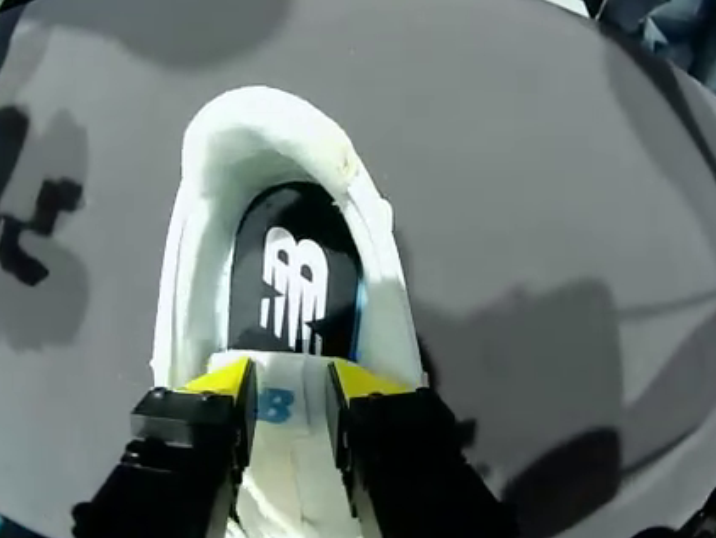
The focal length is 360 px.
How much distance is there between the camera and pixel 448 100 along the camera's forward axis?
21.0 cm

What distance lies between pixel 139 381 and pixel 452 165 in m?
0.232

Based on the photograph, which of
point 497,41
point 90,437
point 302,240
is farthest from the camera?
point 497,41

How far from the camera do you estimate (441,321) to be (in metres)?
0.195

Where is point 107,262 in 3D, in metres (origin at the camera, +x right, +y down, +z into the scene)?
(-0.160, -0.001, 0.191)

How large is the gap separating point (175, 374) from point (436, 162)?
17.7 cm

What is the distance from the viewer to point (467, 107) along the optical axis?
0.689 ft

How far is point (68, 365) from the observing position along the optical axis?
18.2cm

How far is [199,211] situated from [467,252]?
145 mm

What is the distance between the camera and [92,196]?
195 mm

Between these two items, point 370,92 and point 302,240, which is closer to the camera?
point 302,240

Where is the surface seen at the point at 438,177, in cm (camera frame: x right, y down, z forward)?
(4.8, -5.3, 20.4)

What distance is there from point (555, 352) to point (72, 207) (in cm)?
33.8

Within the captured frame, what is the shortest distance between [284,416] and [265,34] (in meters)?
0.244

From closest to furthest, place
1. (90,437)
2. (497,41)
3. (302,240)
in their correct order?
1. (302,240)
2. (90,437)
3. (497,41)

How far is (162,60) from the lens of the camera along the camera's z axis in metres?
0.208

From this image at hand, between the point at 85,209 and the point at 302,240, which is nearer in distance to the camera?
the point at 302,240

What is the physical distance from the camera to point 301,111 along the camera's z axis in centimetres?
8.7

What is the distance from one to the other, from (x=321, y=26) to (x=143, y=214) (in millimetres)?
182

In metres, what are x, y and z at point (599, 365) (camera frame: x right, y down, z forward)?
(0.163, 0.068, 0.194)

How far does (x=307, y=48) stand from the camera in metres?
0.212

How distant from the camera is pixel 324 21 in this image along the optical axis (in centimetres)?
21.5
